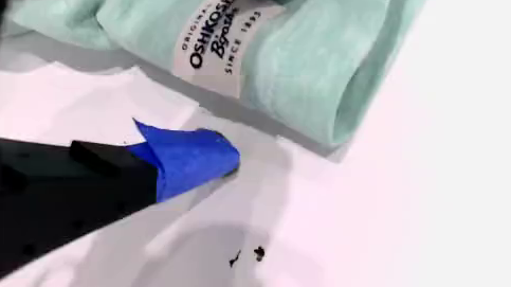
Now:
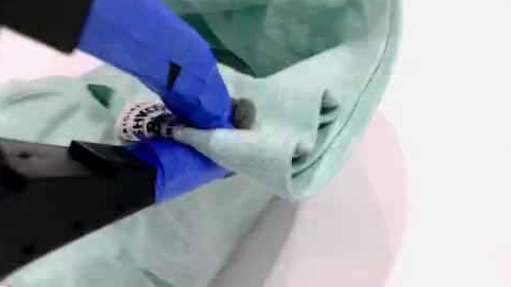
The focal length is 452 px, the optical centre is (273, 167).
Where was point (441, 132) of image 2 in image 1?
out of view
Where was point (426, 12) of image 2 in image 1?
out of view
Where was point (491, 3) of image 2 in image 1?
out of view
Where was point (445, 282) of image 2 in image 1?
out of view
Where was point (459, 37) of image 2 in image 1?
out of view
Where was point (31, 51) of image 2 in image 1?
out of view
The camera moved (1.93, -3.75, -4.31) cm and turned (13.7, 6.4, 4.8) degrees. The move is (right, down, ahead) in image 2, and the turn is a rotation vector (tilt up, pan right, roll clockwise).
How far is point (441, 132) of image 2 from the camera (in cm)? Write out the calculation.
In image 1: out of view, so can't triangulate
Depth: about 17.1 cm
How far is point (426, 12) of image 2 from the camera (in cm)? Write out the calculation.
In image 1: out of view, so can't triangulate
Depth: about 19.9 cm
